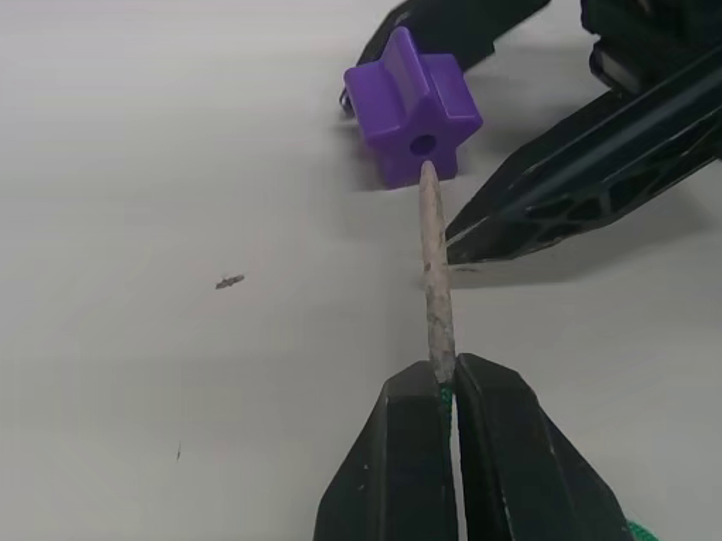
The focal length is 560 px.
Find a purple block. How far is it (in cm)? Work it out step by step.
Position in the image: (413, 102)
Endpoints: (360, 129), (465, 85)
Size in pixels = √((465 − 360)² + (129 − 85)²) = 114 px
Actual size ≈ 3.0 cm
Depth = focal length × actual size / size in pixels = 560 × 3.0 / 114 = 14.7 cm
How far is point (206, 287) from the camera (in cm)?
14.5
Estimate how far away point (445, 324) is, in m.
0.10
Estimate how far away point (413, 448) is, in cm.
6.8
